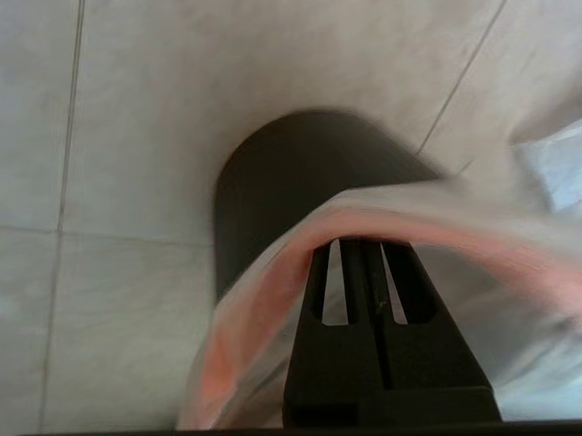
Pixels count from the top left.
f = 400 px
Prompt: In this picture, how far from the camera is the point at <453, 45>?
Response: roughly 33.1cm

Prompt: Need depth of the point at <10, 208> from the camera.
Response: roughly 32.0cm

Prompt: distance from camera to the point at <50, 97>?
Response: roughly 28.2cm

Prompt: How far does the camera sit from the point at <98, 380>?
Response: roughly 45.7cm

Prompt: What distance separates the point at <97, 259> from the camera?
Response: roughly 36.5cm

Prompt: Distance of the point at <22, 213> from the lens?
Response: roughly 32.5cm

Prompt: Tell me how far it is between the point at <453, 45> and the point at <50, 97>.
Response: roughly 31.7cm

